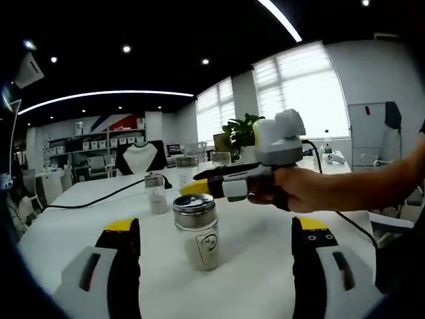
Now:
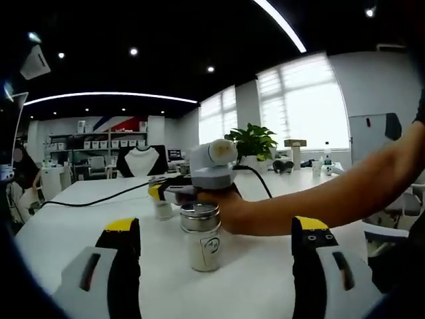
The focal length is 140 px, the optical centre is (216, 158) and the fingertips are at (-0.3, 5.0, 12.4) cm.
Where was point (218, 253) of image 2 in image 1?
[216, 250]
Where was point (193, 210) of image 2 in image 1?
[187, 205]
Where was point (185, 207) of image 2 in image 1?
[178, 202]
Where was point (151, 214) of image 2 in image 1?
[150, 210]
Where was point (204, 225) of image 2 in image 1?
[199, 221]
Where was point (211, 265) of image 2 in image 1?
[209, 263]
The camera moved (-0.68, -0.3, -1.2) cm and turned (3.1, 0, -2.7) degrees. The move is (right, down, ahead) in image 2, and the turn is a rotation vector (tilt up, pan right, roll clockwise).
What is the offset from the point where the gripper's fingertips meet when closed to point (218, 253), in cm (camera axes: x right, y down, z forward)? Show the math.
In image 1: (216, 250)
Lens distortion: too large to triangulate
Depth by eye ~ 13.7 cm
Right of the camera ~ 0.1 cm
Down from the camera ~ 11.1 cm
From the fingertips = (right, down, depth) - fingertips = (0.1, 11.1, 13.7) - (-0.3, 5.0, 12.4) = (0.4, 6.1, 1.3) cm
Between the fingers? no
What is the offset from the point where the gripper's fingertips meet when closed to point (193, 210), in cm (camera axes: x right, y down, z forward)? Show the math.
In image 1: (187, 205)
Lens distortion: small
Corrected for the turn = (187, 205) rotated by (-3.1, 0, 2.7) degrees = (184, 212)
Parallax in x = 184 - 193 = -9 px, too small to triangulate
Depth by eye ~ 13.5 cm
Right of the camera ~ -2.4 cm
Down from the camera ~ 5.3 cm
From the fingertips = (right, down, depth) - fingertips = (-2.4, 5.3, 13.5) - (-0.3, 5.0, 12.4) = (-2.1, 0.3, 1.1) cm
Between the fingers? maybe
